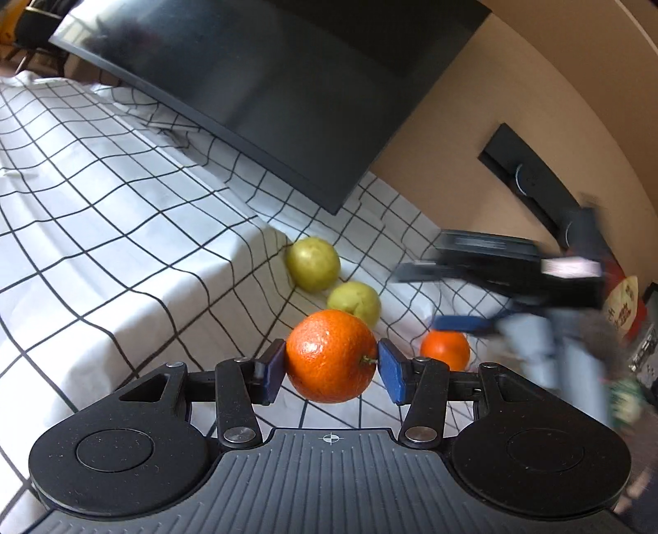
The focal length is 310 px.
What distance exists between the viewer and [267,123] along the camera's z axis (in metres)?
0.332

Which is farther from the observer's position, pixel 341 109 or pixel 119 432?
pixel 341 109

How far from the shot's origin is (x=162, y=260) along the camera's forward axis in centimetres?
17.9

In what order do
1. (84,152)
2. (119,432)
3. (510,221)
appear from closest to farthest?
(119,432)
(84,152)
(510,221)

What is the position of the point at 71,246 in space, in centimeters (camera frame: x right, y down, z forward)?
(-16.3, -1.6, 14.3)

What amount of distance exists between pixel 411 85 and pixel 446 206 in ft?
0.728

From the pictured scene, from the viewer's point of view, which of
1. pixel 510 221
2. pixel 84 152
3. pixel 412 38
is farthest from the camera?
pixel 510 221

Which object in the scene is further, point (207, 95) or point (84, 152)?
point (207, 95)

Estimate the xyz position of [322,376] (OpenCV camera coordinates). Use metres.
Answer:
(-0.003, 0.042, 0.120)

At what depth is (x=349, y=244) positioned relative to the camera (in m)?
0.446

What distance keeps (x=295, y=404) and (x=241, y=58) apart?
39.0 centimetres

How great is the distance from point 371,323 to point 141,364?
0.234 meters

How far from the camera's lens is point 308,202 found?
1.440 feet

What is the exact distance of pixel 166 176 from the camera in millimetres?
260

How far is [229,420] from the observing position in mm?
64

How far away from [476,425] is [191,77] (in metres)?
0.446

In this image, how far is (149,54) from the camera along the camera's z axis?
0.999ft

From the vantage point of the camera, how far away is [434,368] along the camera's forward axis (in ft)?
0.303

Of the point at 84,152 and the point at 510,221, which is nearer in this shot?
the point at 84,152

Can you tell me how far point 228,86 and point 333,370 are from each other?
36.2 cm

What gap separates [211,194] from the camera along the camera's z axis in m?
0.284

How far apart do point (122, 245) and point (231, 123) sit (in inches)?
9.18

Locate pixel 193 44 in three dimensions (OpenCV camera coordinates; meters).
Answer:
(-0.186, -0.310, 0.303)
